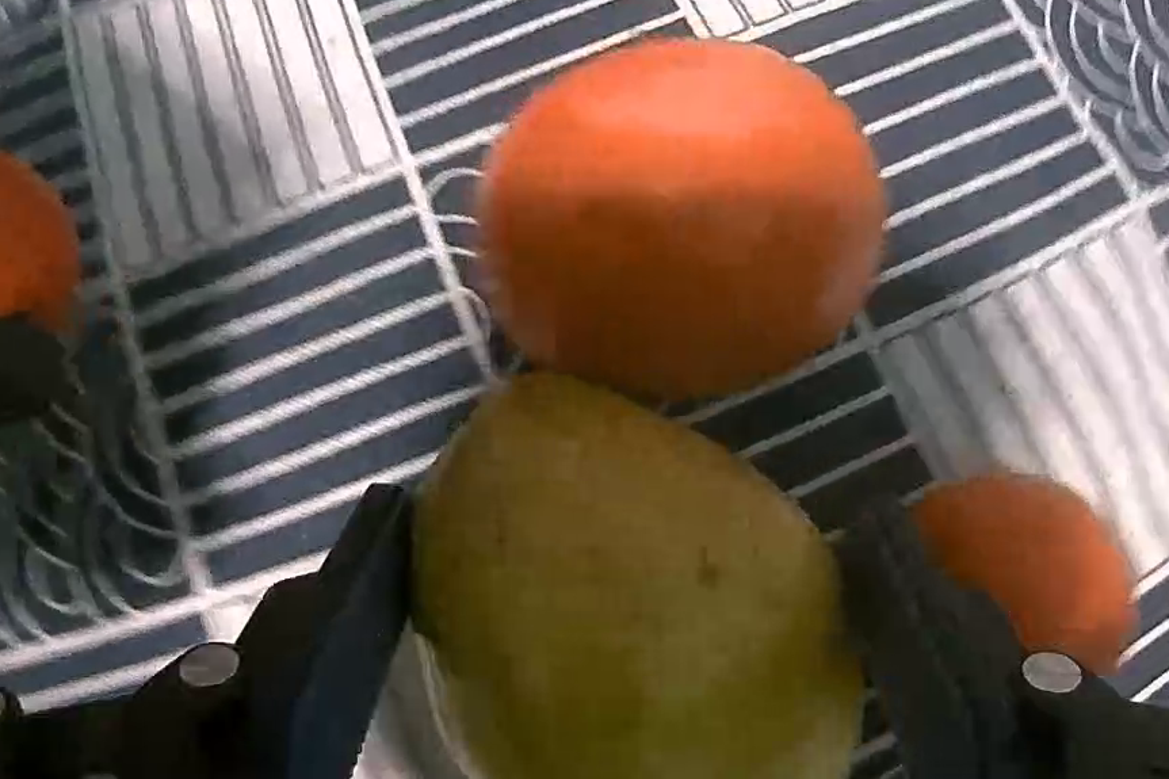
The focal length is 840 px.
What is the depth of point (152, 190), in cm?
17.1
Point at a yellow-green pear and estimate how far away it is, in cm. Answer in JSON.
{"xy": [638, 626], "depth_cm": 9.0}
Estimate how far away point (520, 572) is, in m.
0.094
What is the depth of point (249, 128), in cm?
17.7
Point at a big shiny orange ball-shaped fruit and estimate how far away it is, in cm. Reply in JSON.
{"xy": [682, 216], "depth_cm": 10.8}
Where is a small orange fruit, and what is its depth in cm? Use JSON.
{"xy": [1031, 558], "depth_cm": 11.4}
